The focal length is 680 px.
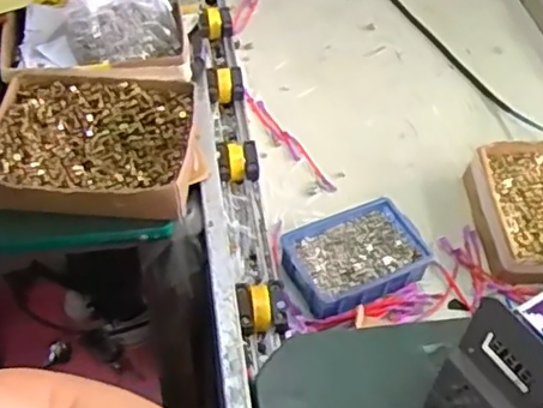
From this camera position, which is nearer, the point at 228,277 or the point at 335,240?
the point at 228,277

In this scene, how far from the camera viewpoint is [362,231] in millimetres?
781

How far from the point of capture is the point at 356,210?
2.596 feet

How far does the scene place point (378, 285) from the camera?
720 mm

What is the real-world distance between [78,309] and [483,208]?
0.571 meters

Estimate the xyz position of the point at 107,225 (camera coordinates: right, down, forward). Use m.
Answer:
(-0.174, 0.022, 0.712)

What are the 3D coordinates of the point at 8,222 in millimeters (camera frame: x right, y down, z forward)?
(-281, 20, 716)

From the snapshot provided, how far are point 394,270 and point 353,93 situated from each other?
13.82 inches

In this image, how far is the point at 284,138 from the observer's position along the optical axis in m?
0.933

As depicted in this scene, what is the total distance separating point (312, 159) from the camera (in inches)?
35.84

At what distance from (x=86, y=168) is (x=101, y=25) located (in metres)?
0.200

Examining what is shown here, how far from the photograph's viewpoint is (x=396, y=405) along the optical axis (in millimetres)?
601

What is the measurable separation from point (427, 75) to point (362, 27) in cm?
14.8

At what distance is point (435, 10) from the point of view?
116.3 cm

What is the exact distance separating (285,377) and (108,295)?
1.412 feet

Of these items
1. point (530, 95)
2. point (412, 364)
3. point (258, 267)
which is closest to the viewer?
point (412, 364)

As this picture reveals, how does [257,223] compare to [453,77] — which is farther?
[453,77]

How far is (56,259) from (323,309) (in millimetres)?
430

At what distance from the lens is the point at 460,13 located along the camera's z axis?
1144mm

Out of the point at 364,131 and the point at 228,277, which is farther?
the point at 364,131

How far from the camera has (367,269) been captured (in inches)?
29.67

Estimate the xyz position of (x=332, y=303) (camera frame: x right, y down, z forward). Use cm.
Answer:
(6.5, 10.5, 72.5)

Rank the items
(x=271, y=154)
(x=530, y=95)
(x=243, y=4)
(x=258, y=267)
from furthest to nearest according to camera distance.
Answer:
(x=243, y=4), (x=530, y=95), (x=271, y=154), (x=258, y=267)
